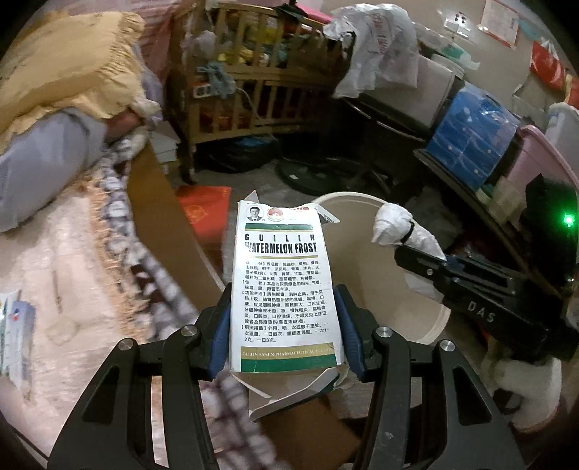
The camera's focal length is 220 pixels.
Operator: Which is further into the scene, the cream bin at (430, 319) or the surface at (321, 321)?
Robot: The cream bin at (430, 319)
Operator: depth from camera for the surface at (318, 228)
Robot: Around 0.129 metres
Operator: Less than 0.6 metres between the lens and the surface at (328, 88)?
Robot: No
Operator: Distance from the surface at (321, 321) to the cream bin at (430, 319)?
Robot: Around 0.272 metres
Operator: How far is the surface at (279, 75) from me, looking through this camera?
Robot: Around 0.806 metres
